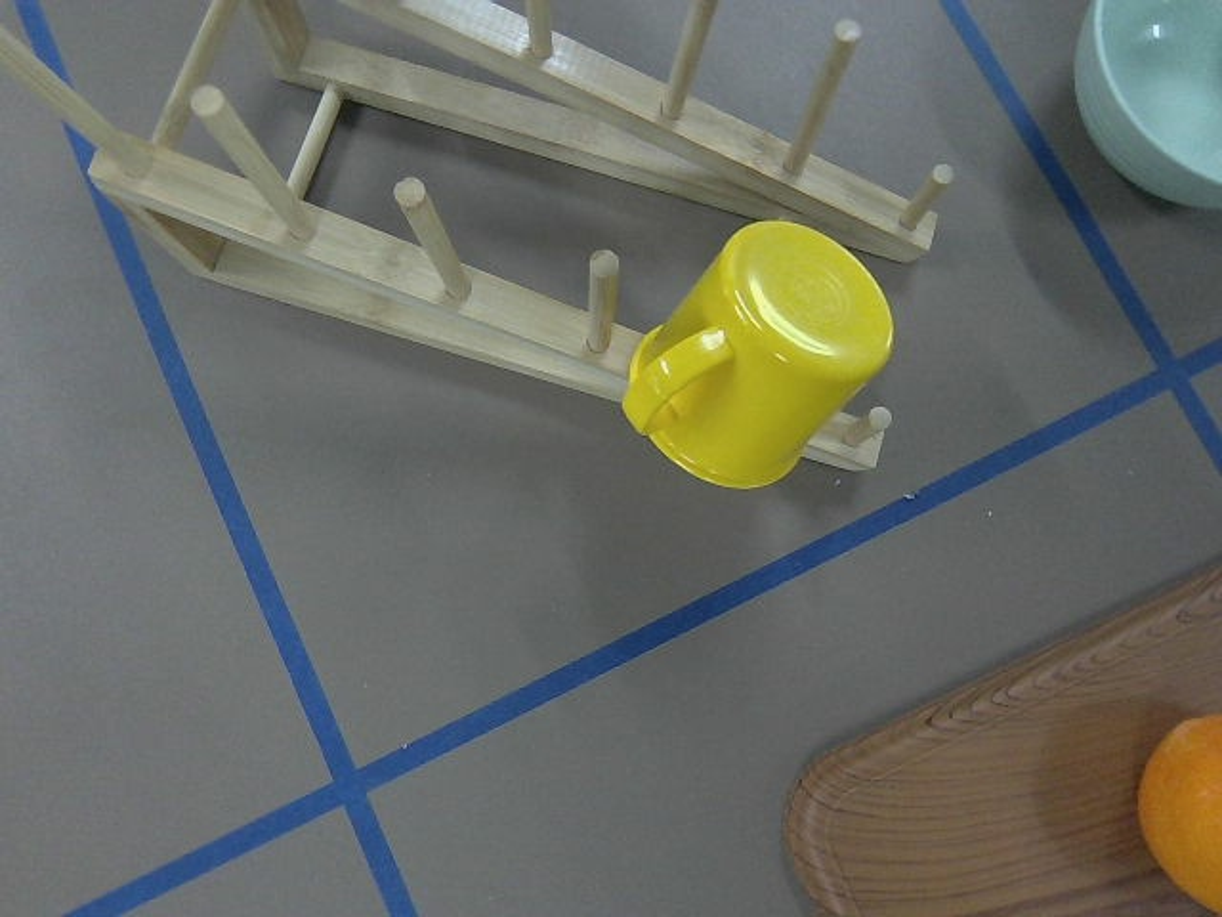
**How far does the yellow cup lie from the point of view of this shot?**
0.276 m.

**How long is the yellow cup in reality?**
0.094 m.

**For a 0.03 m opening, is the yellow cup narrow enough? Answer yes or no.**
No.

**What distance is the orange from the camera at?**
0.322 m.

